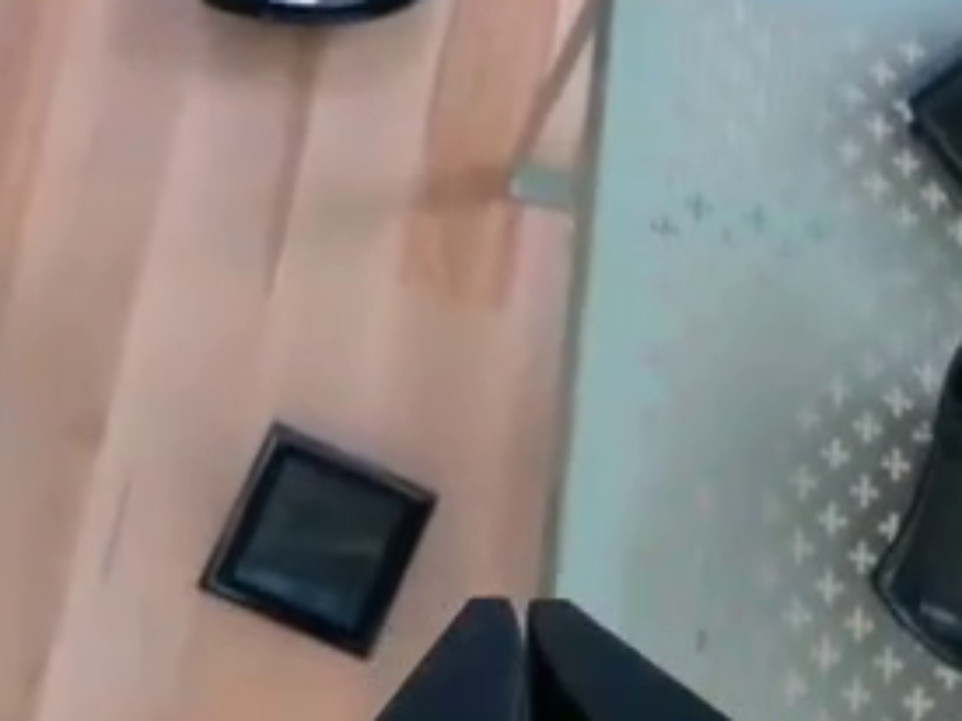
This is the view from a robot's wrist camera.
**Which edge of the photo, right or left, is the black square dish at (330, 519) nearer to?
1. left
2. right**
1

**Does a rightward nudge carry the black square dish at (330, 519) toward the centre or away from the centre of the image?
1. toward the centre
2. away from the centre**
1

